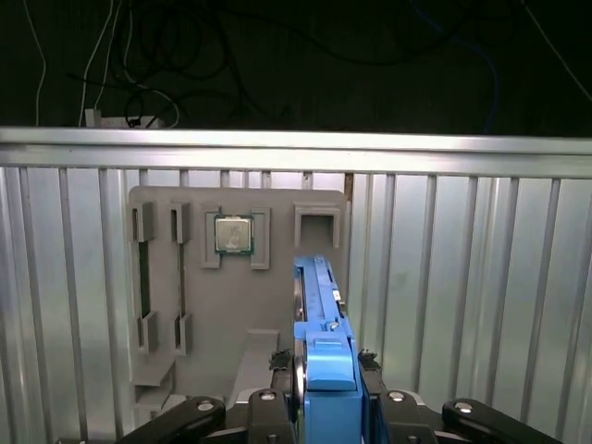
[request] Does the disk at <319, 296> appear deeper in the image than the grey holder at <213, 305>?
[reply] no
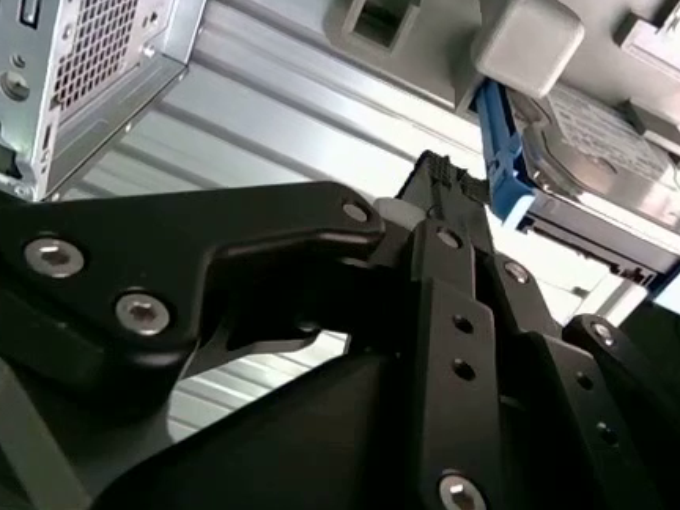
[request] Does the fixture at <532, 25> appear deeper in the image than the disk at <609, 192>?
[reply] no
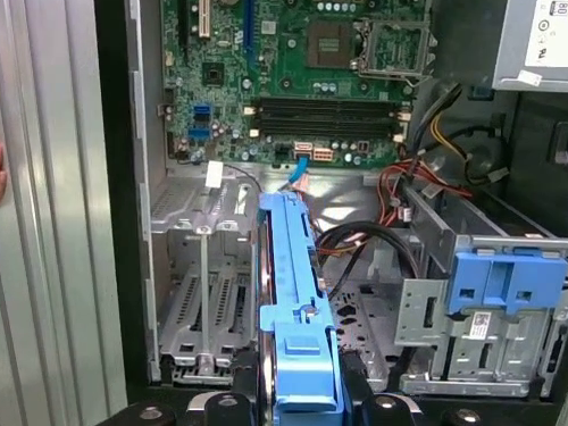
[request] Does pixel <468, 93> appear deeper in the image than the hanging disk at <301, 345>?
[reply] yes
